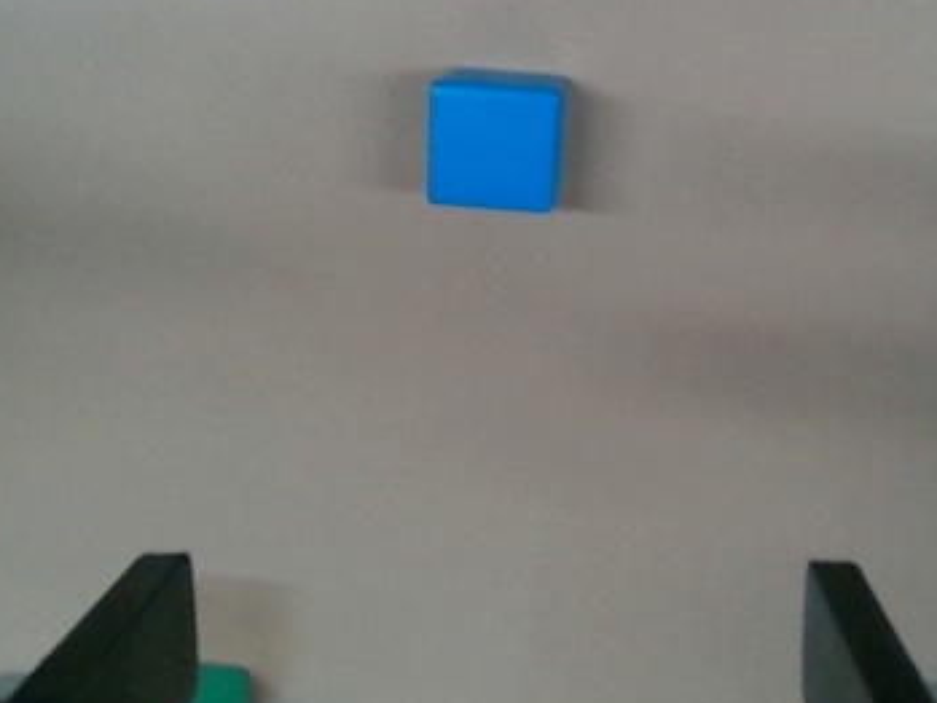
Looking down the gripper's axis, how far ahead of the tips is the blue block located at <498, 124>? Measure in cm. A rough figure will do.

25

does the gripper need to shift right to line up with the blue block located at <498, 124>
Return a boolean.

false

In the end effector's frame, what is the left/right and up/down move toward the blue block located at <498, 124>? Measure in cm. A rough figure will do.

left: 2, up: 6

